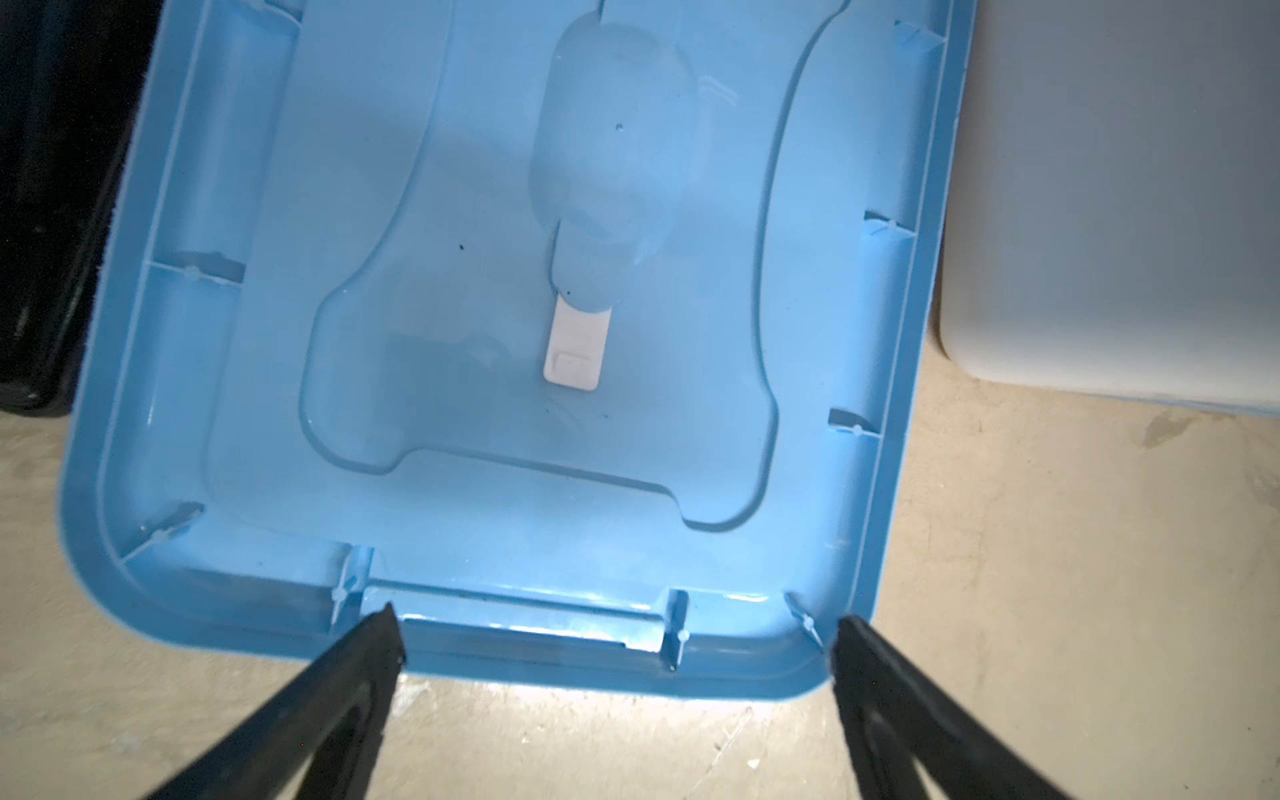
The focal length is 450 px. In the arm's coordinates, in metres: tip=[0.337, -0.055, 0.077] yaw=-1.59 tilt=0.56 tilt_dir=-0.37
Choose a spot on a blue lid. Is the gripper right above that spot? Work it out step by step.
Blue lid: at (528, 348)
Going straight down, the gripper lands at: (574, 558)
Offset right in the image ≈ -0.016 m
Offset up in the image ≈ 0.066 m
Image right, in the arm's axes = (cos(yaw), sin(yaw)) = (cos(-1.59), sin(-1.59)) = (-0.019, -1.000)
Image up, in the arm's axes = (-sin(yaw), cos(yaw)) = (1.000, -0.019)
Move = offset right · image right + offset up · image up = -0.016 · (-0.019, -1.000) + 0.066 · (1.000, -0.019) = (0.066, 0.015) m
Target = tip + move = (0.337, -0.055) + (0.066, 0.015) = (0.403, -0.040) m
Length of the move = √(0.066² + 0.015²) = 0.068 m
Lined up (within 0.02 m)? 0.068 ≥ 0.02, so no
